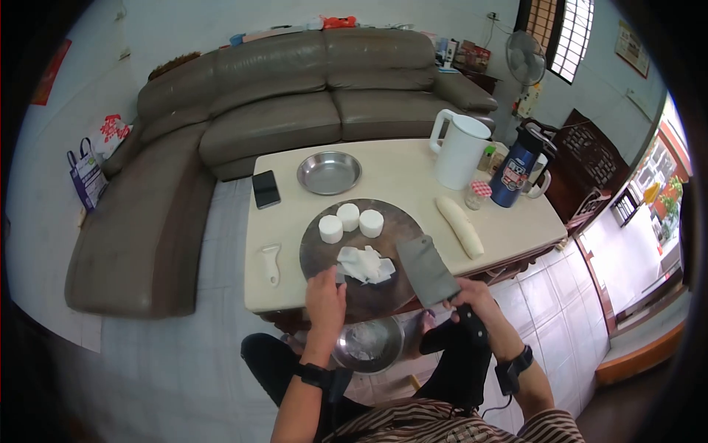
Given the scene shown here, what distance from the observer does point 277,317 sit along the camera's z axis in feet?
2.354

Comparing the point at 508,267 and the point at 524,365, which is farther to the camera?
the point at 508,267

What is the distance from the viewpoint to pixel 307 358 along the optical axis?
33.5 cm

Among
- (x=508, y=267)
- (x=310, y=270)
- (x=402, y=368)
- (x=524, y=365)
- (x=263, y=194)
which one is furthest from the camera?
(x=508, y=267)

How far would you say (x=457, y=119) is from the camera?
1.912 ft

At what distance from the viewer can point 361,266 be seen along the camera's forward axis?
500 mm

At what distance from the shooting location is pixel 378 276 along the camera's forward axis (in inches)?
19.37

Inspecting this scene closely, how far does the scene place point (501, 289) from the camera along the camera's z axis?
1.041 meters

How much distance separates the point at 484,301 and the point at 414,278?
15.6 cm

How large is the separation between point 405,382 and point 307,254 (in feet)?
2.258

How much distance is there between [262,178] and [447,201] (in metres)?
0.609

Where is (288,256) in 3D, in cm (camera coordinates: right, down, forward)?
(-16.1, 5.8, 56.0)

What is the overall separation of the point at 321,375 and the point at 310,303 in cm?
13.9

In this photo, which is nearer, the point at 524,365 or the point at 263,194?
the point at 524,365

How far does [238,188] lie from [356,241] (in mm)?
1197

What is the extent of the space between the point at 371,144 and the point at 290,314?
720 millimetres

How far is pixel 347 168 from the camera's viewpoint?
27.92 inches

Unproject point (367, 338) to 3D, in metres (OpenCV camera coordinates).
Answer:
(0.064, 0.443, 0.883)

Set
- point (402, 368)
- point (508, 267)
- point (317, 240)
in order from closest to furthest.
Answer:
1. point (317, 240)
2. point (402, 368)
3. point (508, 267)

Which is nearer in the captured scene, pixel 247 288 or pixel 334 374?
pixel 334 374

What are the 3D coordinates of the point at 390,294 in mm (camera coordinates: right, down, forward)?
(82, 133, 480)

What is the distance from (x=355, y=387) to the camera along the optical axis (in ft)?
2.506

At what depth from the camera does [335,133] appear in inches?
48.24
